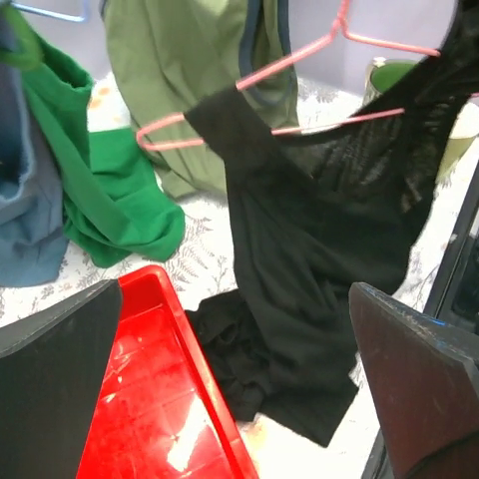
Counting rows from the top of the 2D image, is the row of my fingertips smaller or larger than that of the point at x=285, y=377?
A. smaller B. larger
A. smaller
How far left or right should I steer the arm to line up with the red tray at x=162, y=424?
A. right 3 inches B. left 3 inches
B. left 3 inches
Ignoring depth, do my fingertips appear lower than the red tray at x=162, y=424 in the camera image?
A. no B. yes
A. no
